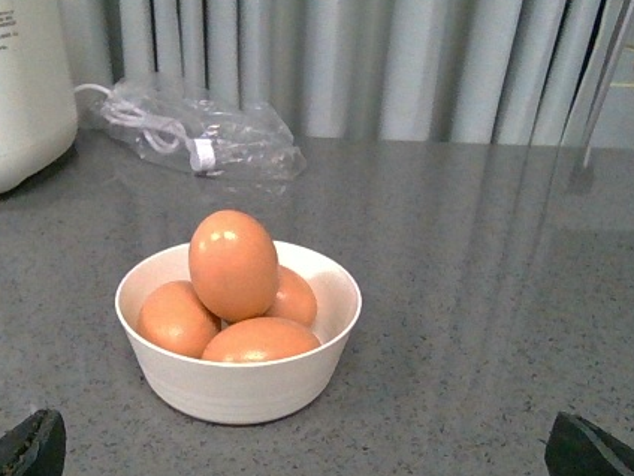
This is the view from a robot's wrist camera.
The separation between the fingertips and the white bowl seen at (239, 377) measures 15.0 cm.
